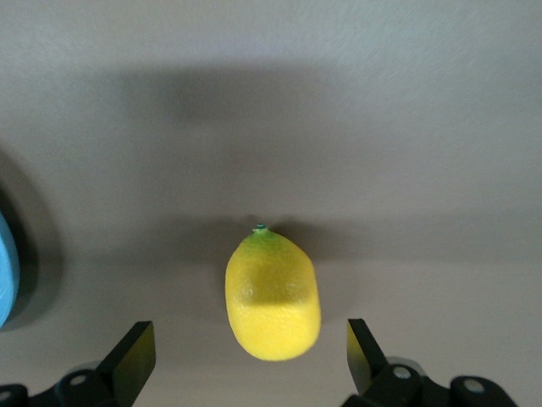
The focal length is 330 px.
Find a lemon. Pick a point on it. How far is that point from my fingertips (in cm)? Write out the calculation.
Where the fingertips would meet: pixel (251, 324), depth ≈ 16.4 cm
Lemon: pixel (272, 290), depth ≈ 18.6 cm
Forward = object depth - fingertip depth = 18.6 - 16.4 = 2.2 cm
Right of the fingertips ≈ 1.0 cm
Down from the fingertips ≈ -1.1 cm
Distance = √(forward² + right² + down²) = √(2.2² + 1.0² + (-1.1)²) = 2.7 cm
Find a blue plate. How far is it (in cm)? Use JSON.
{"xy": [8, 250], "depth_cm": 22.8}
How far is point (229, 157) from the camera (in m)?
0.21
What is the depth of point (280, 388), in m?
0.29
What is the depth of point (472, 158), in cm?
20.3
